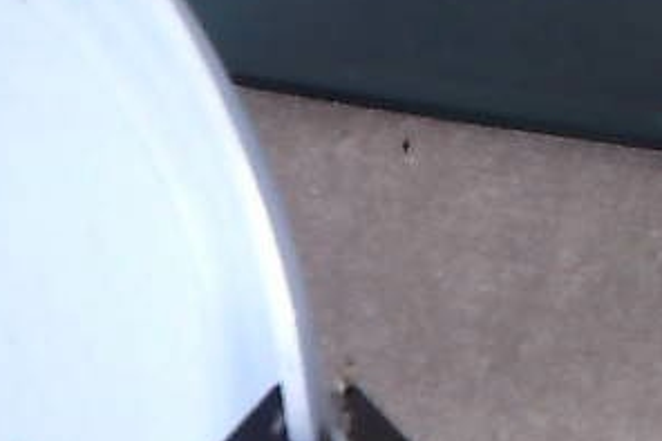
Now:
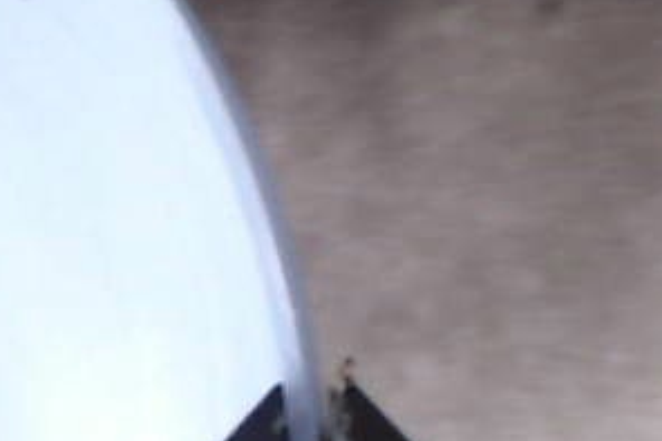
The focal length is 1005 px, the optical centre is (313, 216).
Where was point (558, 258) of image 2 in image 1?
[388, 296]
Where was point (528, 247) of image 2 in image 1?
[370, 288]
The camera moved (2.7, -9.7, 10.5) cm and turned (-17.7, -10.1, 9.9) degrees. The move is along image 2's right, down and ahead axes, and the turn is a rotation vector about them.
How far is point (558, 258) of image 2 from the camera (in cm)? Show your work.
In image 1: (388, 296)
Lens distortion: small
Corrected for the turn = (388, 296) rotated by (17.7, 10.1, -9.9) degrees = (561, -52)
Shift in y = -52 - 258 = -310 px
Pixels from centre = -52 - 216 = -268 px
Depth = (focal length * move down - pixels from centre * move ahead) / shift = (1005 * (-9.7) - (-268) * 10.5) / (-310) = (-9748.5 - (-2814)) / (-310) = -6934.5 / (-310) = 22.4 cm
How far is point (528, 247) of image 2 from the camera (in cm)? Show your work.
In image 1: (370, 288)
Lens distortion: small
Corrected for the turn = (370, 288) rotated by (17.7, 10.1, -9.9) degrees = (541, -57)
Shift in y = -57 - 247 = -304 px
Pixels from centre = -57 - 216 = -273 px
Depth = (focal length * move down - pixels from centre * move ahead) / shift = (1005 * (-9.7) - (-273) * 10.5) / (-304) = (-9748.5 - (-2866.5)) / (-304) = -6882 / (-304) = 22.6 cm
